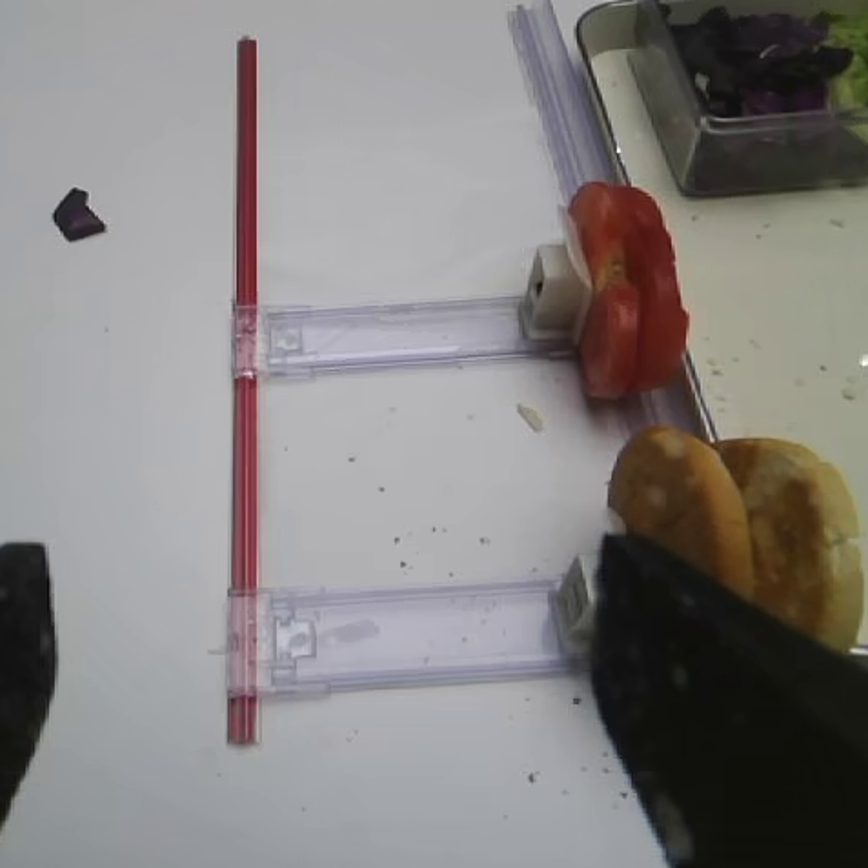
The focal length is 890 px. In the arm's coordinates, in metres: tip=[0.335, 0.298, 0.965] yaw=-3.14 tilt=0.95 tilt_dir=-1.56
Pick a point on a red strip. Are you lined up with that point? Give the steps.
Red strip: at (246, 514)
Where the gripper would land if it went straight down: (330, 828)
Offset right in the image ≈ -0.032 m
Offset up in the image ≈ 0.115 m
Image right, in the arm's axes = (cos(yaw), sin(yaw)) = (cos(-3.14), sin(-3.14)) = (-1.000, -0.002)
Image up, in the arm's axes = (-sin(yaw), cos(yaw)) = (0.002, -1.000)
Move = offset right × image right + offset up × image up = -0.032 × (-1.000, -0.002) + 0.115 × (0.002, -1.000) = (0.032, -0.115) m
New position = tip + move = (0.335, 0.298) + (0.032, -0.115) = (0.367, 0.183) m
Distance to move = √(0.032² + (-0.115)²) = 0.119 m
Lined up (within 0.02 m)? 0.119 ≥ 0.02, so no
